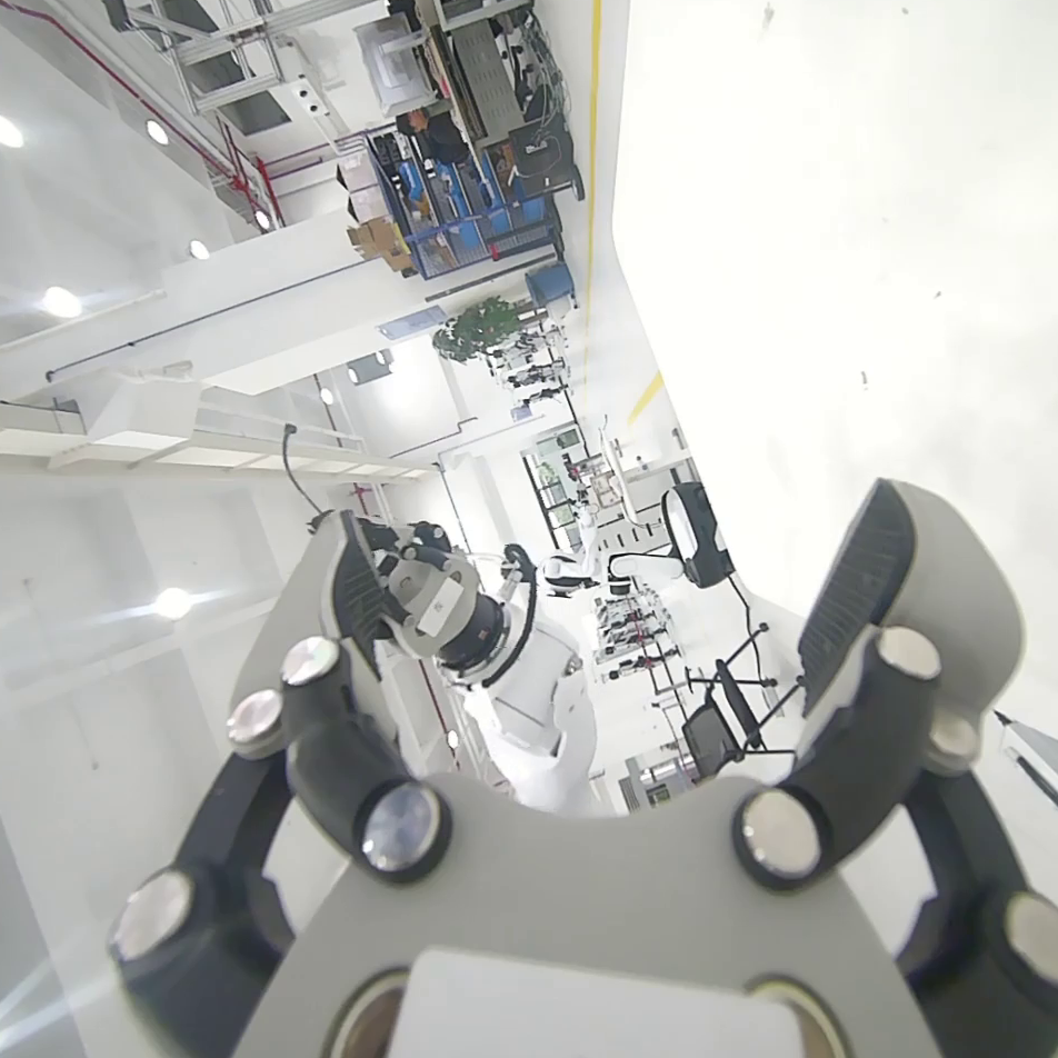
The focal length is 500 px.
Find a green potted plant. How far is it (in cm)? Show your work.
Pixel: (487, 322)
Endpoints: (440, 354), (513, 306)
Span in pixels = sqrt((513 - 440)^2 + (354 - 306)^2) = 87 px
True span ≈ 112.4 cm
Depth = focal length * true span / span in pixels = 500 * 112.4 / 87 = 646.0 cm
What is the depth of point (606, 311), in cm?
454.3
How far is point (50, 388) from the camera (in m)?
5.030
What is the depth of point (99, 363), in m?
5.270
